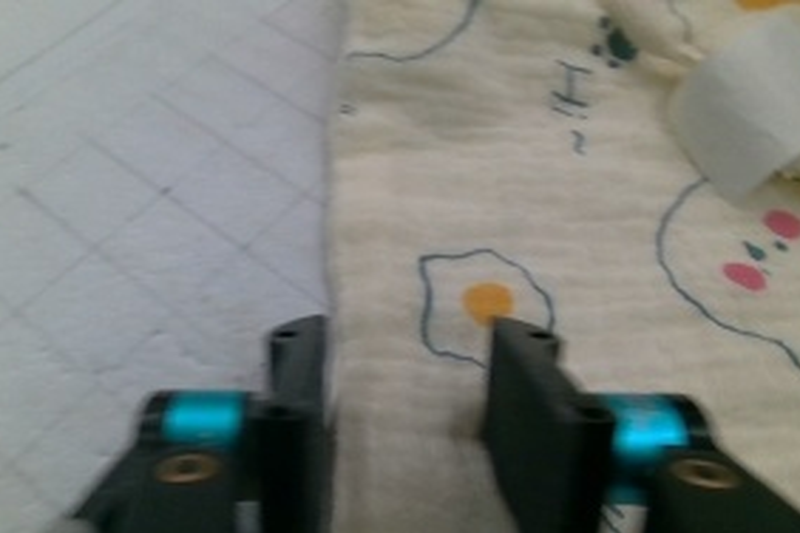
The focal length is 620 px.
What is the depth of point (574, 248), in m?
0.122
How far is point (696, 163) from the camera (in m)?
0.140
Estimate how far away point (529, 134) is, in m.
0.142
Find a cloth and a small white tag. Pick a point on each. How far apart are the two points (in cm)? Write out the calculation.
Cloth: at (526, 208), depth: about 12.8 cm
Small white tag: at (764, 100), depth: about 12.4 cm
Offset in the image plane: about 5.2 cm
Depth offset = 12.8 - 12.4 = 0.4 cm
Straight-line distance = sqrt(offset in the image plane^2 + depth offset^2) = sqrt(5.2^2 + 0.4^2) = 5.2 cm
